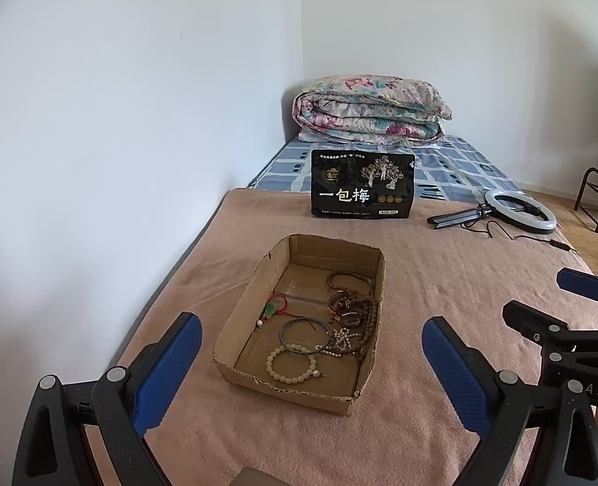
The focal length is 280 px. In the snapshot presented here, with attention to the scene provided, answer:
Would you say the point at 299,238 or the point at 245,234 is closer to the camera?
the point at 299,238

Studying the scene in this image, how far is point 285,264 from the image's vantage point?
0.468 metres

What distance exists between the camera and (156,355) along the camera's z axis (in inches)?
3.28

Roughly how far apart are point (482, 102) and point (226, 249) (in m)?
1.738

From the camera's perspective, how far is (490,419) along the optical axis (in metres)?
0.054

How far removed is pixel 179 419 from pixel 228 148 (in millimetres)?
632

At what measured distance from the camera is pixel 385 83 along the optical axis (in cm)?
102.5

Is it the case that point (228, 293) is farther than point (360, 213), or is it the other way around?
point (360, 213)

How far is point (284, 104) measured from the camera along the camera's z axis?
1.147 m

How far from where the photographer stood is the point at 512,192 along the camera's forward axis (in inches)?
28.06

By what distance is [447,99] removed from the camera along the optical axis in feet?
4.442

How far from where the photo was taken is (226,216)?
0.638m

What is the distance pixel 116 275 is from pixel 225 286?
18.1cm

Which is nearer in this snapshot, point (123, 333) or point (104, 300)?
point (104, 300)

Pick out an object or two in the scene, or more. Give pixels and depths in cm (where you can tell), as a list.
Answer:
- folded tripod [520, 209]
- green charm [273, 309]: 39.8 cm
- cream bead bracelet [293, 364]
- black snack bag [362, 185]: 58.3 cm
- folded floral quilt [372, 110]: 110.3 cm
- pink blanket [444, 297]: 40.2 cm

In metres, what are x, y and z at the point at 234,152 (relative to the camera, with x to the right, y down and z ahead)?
(-0.182, -0.251, 0.730)

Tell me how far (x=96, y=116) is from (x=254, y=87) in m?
0.638

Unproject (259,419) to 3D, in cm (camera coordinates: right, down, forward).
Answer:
(-4.7, 20.1, 26.7)
